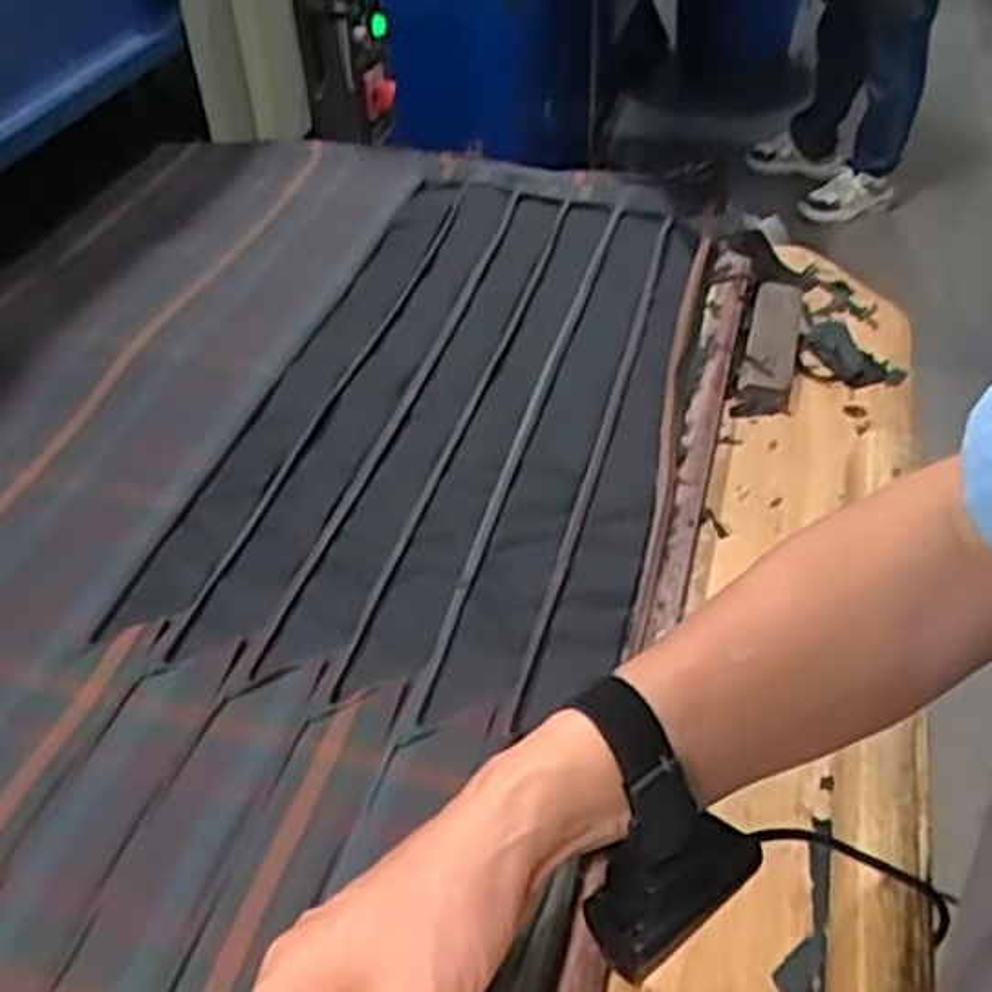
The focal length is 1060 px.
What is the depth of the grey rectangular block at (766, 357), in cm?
84.2
